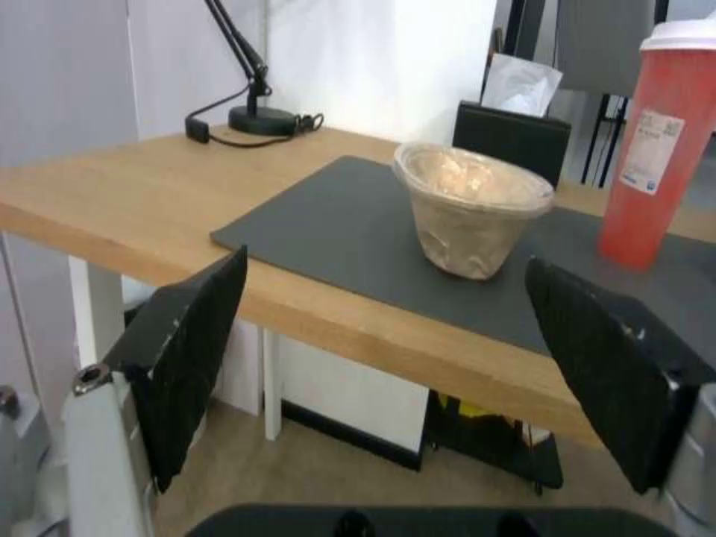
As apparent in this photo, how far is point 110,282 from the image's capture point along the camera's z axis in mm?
407

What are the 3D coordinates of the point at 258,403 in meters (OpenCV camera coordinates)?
(-0.336, 0.330, 1.231)

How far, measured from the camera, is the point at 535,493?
1.14 m

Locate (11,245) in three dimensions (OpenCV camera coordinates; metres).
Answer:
(-0.735, -0.047, 0.760)

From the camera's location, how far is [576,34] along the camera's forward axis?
5.694 ft

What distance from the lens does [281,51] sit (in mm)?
910

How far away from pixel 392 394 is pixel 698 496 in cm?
106.6

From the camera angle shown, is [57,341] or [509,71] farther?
[57,341]

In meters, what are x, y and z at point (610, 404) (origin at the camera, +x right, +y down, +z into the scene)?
(0.064, 0.025, 0.090)

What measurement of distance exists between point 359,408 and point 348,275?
903 mm

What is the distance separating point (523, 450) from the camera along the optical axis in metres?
1.17

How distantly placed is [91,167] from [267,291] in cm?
33.9

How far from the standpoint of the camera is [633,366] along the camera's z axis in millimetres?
83

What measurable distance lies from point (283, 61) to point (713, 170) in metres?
2.66

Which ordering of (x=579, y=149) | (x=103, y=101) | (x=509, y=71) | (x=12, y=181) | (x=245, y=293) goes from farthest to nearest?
(x=579, y=149)
(x=103, y=101)
(x=509, y=71)
(x=12, y=181)
(x=245, y=293)

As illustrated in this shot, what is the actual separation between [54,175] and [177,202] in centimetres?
16.2

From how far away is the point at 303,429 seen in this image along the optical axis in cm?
121.7

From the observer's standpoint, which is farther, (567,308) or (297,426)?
(297,426)

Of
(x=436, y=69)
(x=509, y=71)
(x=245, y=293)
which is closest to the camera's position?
(x=245, y=293)

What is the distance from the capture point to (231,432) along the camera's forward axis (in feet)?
3.84

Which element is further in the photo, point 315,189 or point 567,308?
point 315,189

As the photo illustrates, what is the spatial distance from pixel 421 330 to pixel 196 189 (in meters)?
0.32

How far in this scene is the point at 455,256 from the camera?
0.32 m
